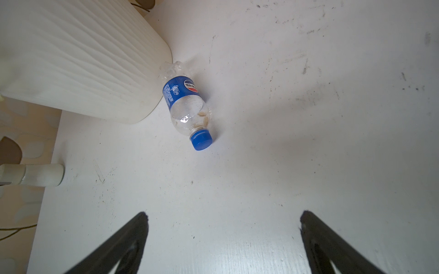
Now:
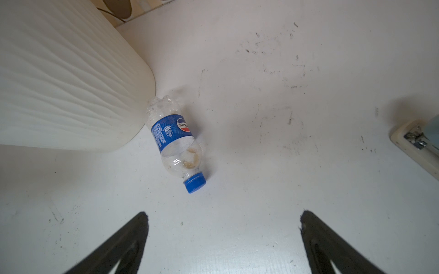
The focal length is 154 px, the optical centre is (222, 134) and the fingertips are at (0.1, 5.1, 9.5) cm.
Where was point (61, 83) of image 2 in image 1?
[84, 47]
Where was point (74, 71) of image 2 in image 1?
[93, 36]
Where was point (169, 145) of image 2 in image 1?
[175, 102]
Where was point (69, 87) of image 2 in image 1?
[91, 51]
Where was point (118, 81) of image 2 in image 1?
[133, 50]
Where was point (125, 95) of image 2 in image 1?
[141, 64]
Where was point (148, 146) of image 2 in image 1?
[166, 114]
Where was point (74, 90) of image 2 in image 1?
[95, 54]
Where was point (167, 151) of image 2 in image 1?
[174, 108]
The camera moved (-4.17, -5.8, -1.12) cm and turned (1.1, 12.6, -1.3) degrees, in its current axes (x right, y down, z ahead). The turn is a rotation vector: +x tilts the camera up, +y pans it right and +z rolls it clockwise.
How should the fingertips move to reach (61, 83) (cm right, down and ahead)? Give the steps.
Match in image 1: (84, 47)
Lens distortion: small
With the camera's turn undone = (84, 47) rotated by (-1.1, -12.6, 1.3) degrees = (12, 23)
Disparity in y = 23 - 83 = -60 px
Pixels from centre = 23 - 134 = -111 px
Depth = (focal length * move down - pixels from centre * move ahead) / disparity = (154 * (-5.8) - (-111) * (-1.12)) / (-60) = (-893.2 - 124.32) / (-60) = -1017.52 / (-60) = 17.0 cm
Right of the camera ≈ -18.0 cm
Down from the camera ≈ -5.2 cm
From the fingertips = (right, down, depth) - fingertips = (-18.0, -5.2, 17.0) - (0.1, 5.1, 9.5) = (-18.1, -10.3, 7.5) cm
Would closing now pinch that exact spot? no
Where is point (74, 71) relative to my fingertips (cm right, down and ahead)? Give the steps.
Match in image 1: (93, 36)
Lens distortion: small
With the camera's turn undone = (93, 36) rotated by (-1.1, -12.6, 1.3) degrees = (27, 12)
Disparity in y = 12 - 71 = -59 px
Pixels from centre = 12 - 134 = -122 px
Depth = (focal length * move down - pixels from centre * move ahead) / disparity = (154 * (-5.8) - (-122) * (-1.12)) / (-59) = (-893.2 - 136.64) / (-59) = -1029.84 / (-59) = 17.5 cm
Right of the camera ≈ -17.0 cm
Down from the camera ≈ -6.7 cm
From the fingertips = (right, down, depth) - fingertips = (-17.0, -6.7, 17.5) - (0.1, 5.1, 9.5) = (-17.1, -11.8, 8.0) cm
Would closing now pinch that exact spot? no
